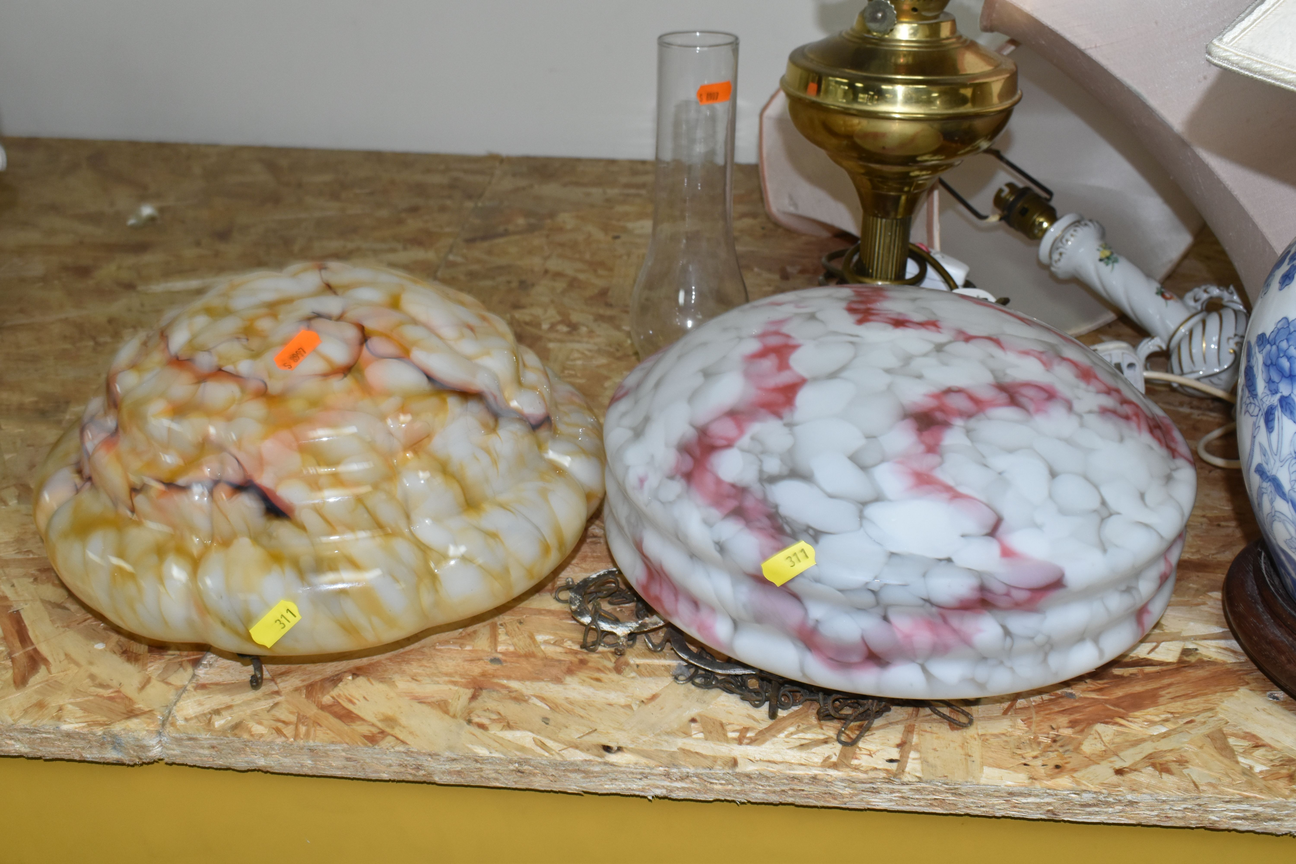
**Find the depth of the mottled pink glass light shade.**
Roughly 91.2 centimetres

**Distance of the spot at pixel 802,185 from the lens?**
Roughly 147.7 centimetres

**Work out how far the clear glass funnel is from the camera's viewpoint.**
Roughly 124.4 centimetres

**Could you estimate how far the spot at pixel 1103,470 is from the camera?**
Roughly 93.0 centimetres

**Any idea how far the spot at pixel 502,436 is from the mottled pink glass light shade near 894,495?**
Roughly 25.9 centimetres

**how far is it the spot at pixel 802,185 to the clear glass funnel near 690,193**
Roughly 26.1 centimetres

**depth from camera for the spot at pixel 435,376**
Roughly 100.6 centimetres

